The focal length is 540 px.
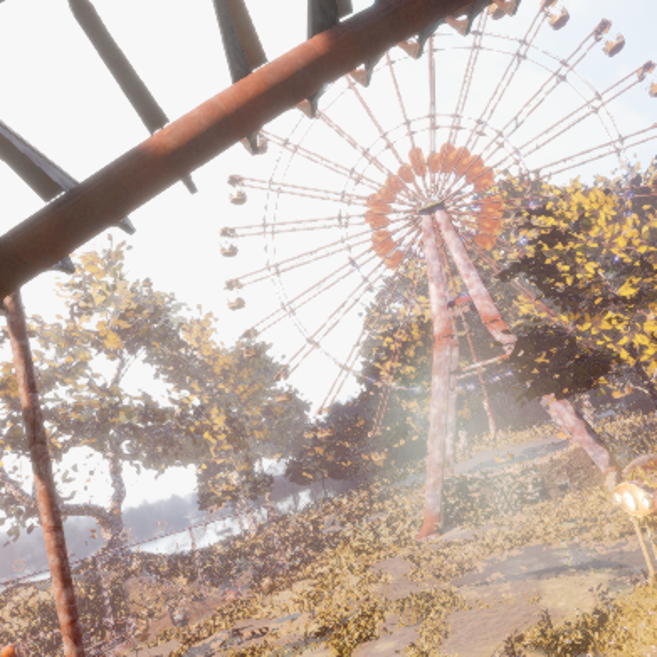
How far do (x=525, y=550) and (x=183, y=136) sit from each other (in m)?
32.0

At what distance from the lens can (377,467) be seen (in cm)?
6478

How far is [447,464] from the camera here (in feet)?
149

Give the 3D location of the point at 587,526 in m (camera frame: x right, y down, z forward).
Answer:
(15.06, 11.56, 29.05)

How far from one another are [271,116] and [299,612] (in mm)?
30810

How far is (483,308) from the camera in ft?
144

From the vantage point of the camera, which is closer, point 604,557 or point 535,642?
point 535,642

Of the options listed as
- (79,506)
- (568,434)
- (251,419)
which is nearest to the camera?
(568,434)

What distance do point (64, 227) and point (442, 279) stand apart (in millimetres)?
43964

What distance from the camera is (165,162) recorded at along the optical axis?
13.9 feet

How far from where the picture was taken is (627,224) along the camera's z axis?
29.2 metres

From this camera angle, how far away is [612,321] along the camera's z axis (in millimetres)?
26216

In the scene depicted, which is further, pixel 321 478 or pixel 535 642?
pixel 321 478

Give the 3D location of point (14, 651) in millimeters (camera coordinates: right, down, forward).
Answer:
(-10319, 10754, 17720)

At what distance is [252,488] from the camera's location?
77263 mm

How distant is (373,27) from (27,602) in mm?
49332

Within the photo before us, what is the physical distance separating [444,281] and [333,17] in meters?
47.5

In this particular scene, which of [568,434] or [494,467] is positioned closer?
[568,434]

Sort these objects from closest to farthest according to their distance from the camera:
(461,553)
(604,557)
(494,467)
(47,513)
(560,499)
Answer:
(47,513) → (604,557) → (461,553) → (560,499) → (494,467)

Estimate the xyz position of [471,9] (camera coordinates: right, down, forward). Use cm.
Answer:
(175, -378, 673)

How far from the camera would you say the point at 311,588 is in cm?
3496

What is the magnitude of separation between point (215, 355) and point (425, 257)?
37077 millimetres

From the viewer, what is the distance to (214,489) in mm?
76712
